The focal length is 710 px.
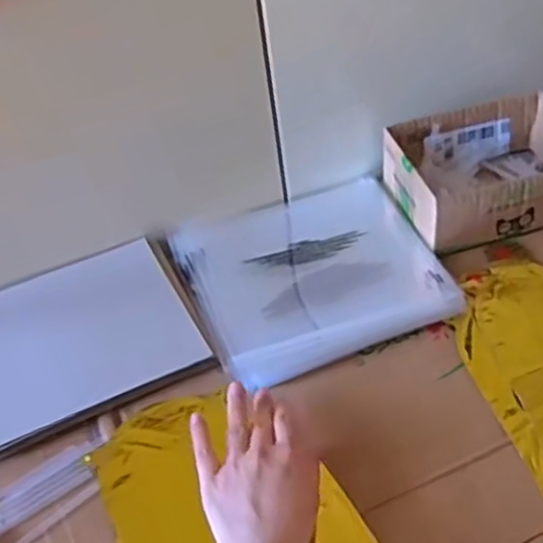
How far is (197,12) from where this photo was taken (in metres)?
0.69

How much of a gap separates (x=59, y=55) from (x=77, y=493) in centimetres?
37.5

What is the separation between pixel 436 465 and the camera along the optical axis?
1.763 ft

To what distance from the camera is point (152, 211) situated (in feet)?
2.44

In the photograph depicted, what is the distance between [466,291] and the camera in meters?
0.66

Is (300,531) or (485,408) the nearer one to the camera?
(300,531)

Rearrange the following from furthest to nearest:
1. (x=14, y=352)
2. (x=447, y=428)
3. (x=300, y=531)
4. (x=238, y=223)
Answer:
(x=238, y=223) > (x=14, y=352) > (x=447, y=428) > (x=300, y=531)

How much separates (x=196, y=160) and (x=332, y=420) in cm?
30.6

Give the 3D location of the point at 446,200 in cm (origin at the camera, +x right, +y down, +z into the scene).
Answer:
(16.0, -6.3, 64.5)

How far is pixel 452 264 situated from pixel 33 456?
40.3 cm

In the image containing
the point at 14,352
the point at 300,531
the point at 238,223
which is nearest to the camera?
the point at 300,531

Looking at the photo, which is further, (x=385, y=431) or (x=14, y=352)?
(x=14, y=352)

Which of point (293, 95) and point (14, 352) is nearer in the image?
point (14, 352)

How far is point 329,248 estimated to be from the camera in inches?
27.62

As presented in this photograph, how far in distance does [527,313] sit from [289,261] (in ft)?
0.76

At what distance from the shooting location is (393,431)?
1.847 ft

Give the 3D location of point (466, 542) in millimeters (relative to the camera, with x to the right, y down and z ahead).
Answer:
(144, 200, 489)

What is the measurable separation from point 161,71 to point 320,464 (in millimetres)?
392

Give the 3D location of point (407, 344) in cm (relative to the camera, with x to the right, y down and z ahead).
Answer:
(12.2, 6.5, 61.9)

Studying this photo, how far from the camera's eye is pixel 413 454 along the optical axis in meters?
0.55

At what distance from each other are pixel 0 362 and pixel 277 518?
30.4cm

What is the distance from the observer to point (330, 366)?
610mm

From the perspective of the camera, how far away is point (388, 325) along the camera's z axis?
63.7 cm
